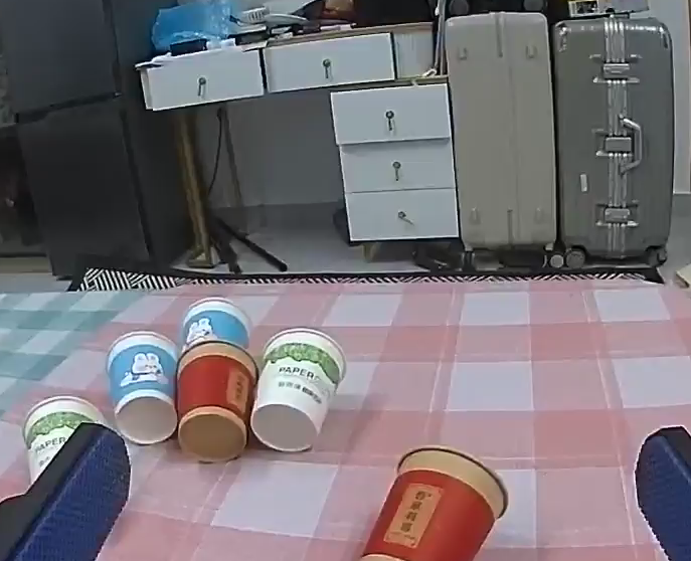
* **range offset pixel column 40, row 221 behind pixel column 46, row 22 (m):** 0.32
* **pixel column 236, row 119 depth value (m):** 2.37
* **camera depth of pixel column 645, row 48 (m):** 1.51
